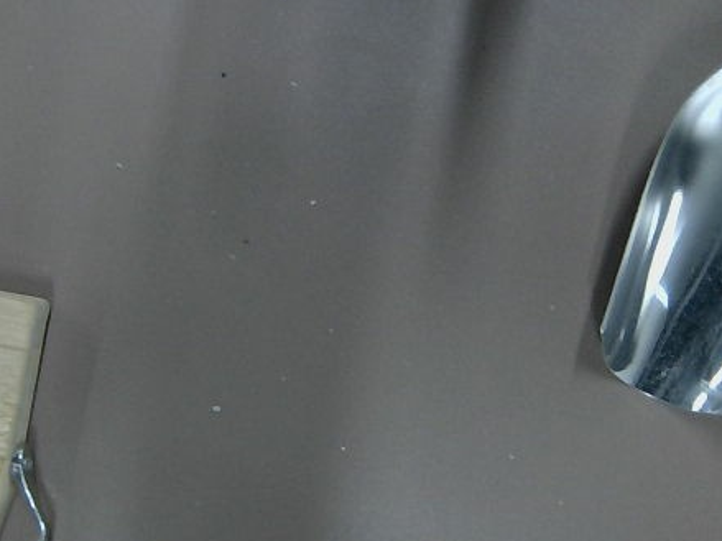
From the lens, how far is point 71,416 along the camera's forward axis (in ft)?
1.04

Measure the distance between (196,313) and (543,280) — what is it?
0.14m

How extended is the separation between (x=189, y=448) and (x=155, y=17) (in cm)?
18.5

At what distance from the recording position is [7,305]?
30.5 cm

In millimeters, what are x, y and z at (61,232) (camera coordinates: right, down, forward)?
(-128, -16, 319)

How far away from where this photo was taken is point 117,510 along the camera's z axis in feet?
1.04

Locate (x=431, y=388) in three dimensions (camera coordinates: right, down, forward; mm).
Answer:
(29, 48, 318)

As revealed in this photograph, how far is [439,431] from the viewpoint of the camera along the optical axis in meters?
0.32

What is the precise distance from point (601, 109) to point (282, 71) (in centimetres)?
13.5

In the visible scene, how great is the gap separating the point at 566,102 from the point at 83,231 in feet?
0.69

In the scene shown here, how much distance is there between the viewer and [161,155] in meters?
0.32

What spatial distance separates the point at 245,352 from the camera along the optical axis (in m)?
0.32

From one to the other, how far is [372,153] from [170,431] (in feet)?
0.47

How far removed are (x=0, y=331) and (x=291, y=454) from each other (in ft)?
0.42

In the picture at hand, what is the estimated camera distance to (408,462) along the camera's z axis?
318 mm

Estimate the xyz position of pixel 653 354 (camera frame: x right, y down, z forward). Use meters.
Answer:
(0.113, 0.032, 0.303)

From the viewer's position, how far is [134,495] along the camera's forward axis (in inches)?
12.47

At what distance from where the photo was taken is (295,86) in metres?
0.32
